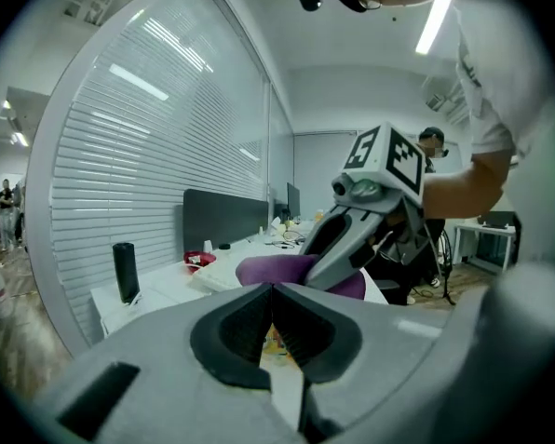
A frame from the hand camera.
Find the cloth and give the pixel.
(265, 270)
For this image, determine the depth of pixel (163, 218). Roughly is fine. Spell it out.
Thirty-nine centimetres.
